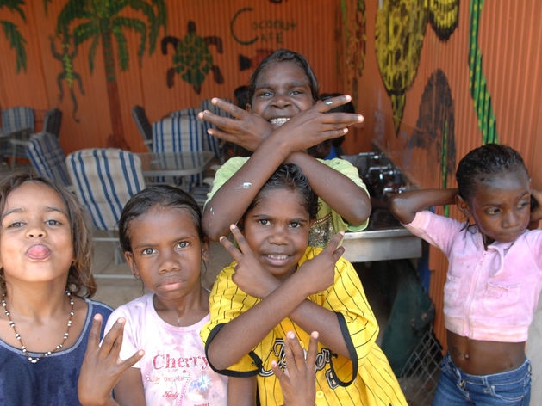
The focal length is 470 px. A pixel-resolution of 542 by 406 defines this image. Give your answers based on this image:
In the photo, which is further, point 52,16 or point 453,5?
point 52,16

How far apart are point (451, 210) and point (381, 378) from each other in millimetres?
1262

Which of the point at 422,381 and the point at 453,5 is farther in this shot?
the point at 422,381

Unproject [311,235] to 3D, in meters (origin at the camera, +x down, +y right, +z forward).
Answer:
(0.10, 0.13, 1.53)

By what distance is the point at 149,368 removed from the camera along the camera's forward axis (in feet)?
4.29

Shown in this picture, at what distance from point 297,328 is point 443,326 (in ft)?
4.90

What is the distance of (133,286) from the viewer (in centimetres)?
397

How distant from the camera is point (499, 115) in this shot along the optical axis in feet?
5.87

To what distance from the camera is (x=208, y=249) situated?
1.48 meters

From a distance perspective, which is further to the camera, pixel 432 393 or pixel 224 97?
pixel 224 97

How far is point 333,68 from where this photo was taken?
316 inches

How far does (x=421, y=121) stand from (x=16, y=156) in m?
6.85

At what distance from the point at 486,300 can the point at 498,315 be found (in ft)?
0.19

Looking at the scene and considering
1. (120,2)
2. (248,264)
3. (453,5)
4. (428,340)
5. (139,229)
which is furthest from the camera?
(120,2)

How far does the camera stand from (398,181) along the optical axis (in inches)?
123

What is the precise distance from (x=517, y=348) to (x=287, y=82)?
118cm

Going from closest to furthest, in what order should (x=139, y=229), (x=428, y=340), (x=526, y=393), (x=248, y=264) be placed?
(x=248, y=264) → (x=139, y=229) → (x=526, y=393) → (x=428, y=340)

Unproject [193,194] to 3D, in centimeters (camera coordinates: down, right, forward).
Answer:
(-8, -75, 462)

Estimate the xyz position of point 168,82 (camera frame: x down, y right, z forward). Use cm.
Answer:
(-210, -178, 824)

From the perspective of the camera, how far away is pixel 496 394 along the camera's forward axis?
159cm

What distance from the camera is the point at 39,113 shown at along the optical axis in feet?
28.1

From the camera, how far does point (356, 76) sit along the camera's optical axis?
18.0 feet

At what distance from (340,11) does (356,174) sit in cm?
649
